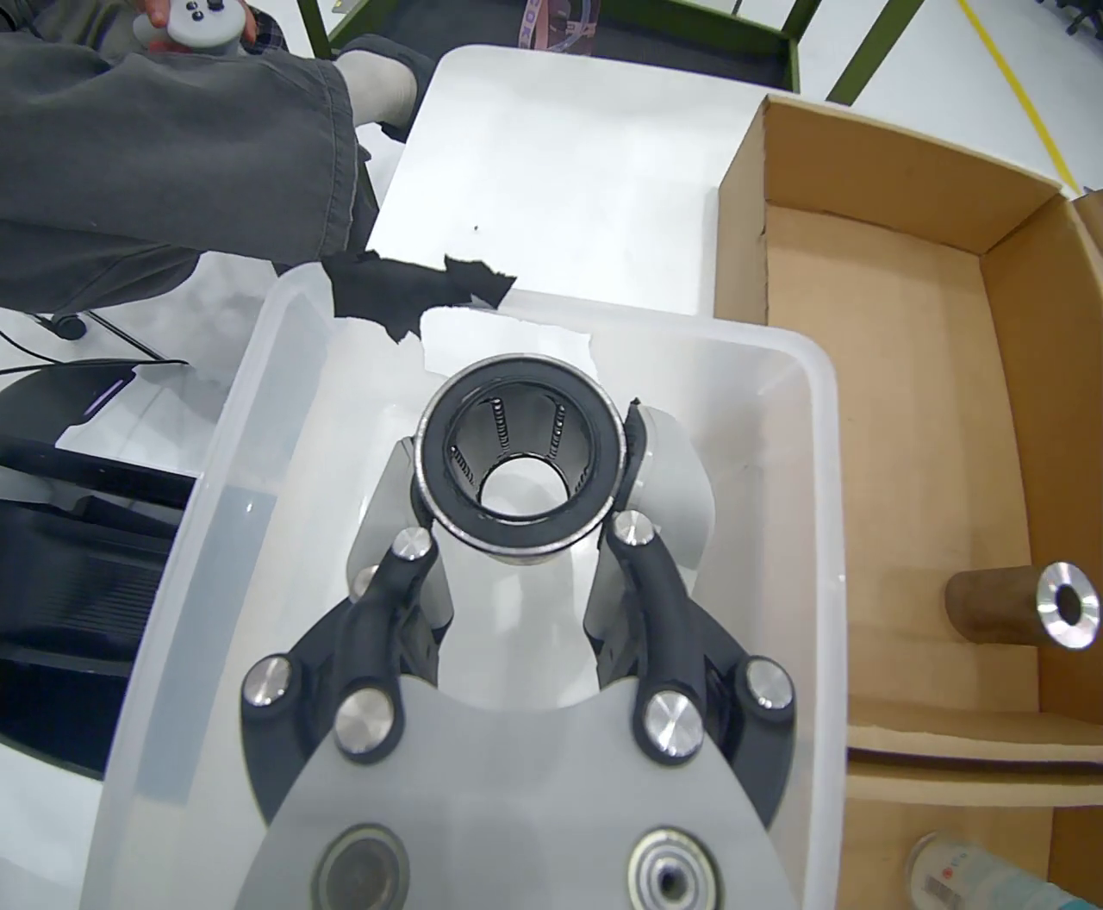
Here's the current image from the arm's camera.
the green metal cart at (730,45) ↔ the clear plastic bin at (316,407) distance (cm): 88.2
